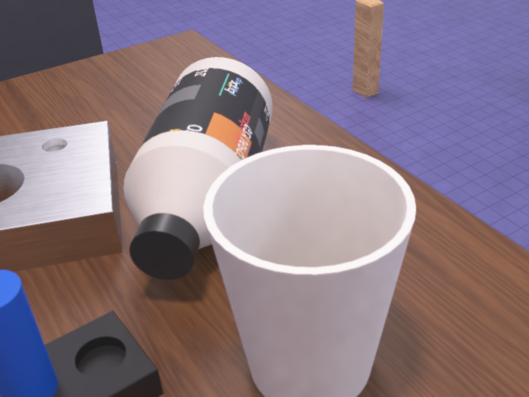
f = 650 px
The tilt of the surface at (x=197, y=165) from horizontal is 40°.
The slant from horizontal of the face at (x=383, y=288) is 83°.
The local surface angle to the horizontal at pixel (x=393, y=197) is 83°.
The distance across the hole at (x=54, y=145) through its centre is 1.5 cm.
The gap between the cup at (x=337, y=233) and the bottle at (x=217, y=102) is 3.1 cm.
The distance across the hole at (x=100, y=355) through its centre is 2.1 cm.
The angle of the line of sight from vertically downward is 53°.
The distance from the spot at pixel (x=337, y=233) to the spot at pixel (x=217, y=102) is 11.5 cm.
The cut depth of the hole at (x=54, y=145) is 0.4 cm.
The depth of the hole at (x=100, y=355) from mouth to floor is 0.6 cm.
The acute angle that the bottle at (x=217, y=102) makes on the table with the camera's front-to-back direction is 10°.
